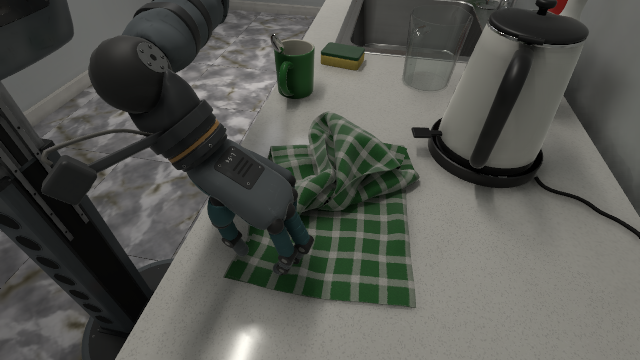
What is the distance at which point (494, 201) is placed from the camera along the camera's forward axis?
20.01 inches

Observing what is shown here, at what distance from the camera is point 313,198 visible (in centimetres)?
45.7

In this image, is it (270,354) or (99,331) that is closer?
(270,354)

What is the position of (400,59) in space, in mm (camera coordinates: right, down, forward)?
(202, -303, 853)

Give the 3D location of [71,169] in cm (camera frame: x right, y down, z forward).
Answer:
(-16.5, -0.7, 22.5)

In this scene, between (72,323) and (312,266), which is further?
(72,323)

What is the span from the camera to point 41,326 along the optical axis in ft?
4.13

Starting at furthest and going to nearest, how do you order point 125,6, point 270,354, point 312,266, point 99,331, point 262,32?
point 262,32, point 125,6, point 99,331, point 312,266, point 270,354

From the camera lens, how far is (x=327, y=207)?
1.539ft

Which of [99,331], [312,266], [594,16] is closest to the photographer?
[312,266]

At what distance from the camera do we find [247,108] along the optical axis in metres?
2.34

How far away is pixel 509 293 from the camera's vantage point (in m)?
0.40

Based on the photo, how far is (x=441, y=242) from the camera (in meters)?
0.45

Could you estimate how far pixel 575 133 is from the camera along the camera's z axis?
2.087 feet

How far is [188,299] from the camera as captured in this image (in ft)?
1.28

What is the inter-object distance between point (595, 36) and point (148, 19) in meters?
0.84

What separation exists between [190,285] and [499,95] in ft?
1.40

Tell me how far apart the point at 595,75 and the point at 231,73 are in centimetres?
246.8

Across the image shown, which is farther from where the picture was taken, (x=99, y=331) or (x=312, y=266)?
(x=99, y=331)

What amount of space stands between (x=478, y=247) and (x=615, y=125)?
40.0 cm

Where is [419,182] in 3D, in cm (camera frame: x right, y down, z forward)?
(15.7, 0.4, 53.5)

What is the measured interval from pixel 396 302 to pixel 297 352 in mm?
123

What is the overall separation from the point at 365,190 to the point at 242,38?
3.14 metres
